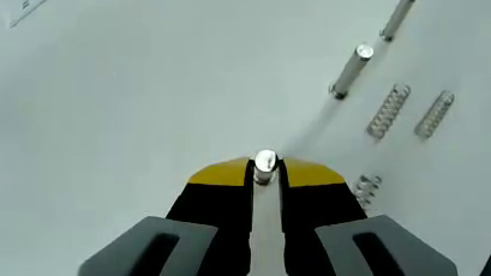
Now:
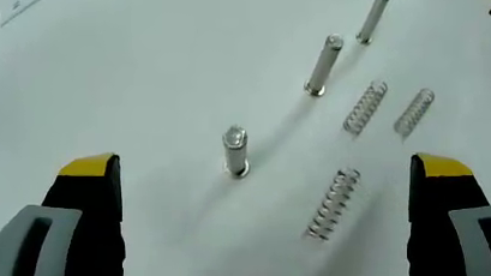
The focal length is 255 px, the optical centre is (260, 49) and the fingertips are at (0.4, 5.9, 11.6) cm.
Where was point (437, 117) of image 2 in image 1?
[456, 118]
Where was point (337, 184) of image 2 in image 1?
[360, 190]
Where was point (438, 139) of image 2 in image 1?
[456, 142]
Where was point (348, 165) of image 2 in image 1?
[371, 170]
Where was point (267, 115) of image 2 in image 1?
[292, 119]
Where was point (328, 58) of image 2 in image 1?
[356, 66]
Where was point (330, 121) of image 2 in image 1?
[354, 125]
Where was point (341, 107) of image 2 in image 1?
[365, 110]
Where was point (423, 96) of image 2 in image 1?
[443, 98]
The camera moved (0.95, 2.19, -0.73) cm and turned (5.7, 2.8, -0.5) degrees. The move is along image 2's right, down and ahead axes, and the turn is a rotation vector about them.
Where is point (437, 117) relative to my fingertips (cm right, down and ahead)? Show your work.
Match in image 1: (456, 118)
Lens distortion: too large to triangulate
Depth: about 19.0 cm
Right of the camera: about 16.6 cm
Down from the camera: about 6.3 cm
From the fingertips = (right, down, depth) - fingertips = (16.6, 6.3, 19.0) - (0.4, 5.9, 11.6) = (16.2, 0.4, 7.4) cm
Between the fingers? no
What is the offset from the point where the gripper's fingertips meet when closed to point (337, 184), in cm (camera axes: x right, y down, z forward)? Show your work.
Match in image 1: (360, 190)
Lens distortion: too large to triangulate
Depth: about 15.3 cm
Right of the camera: about 5.4 cm
Down from the camera: about 9.3 cm
From the fingertips = (right, down, depth) - fingertips = (5.4, 9.3, 15.3) - (0.4, 5.9, 11.6) = (5.0, 3.4, 3.7) cm
Between the fingers? no
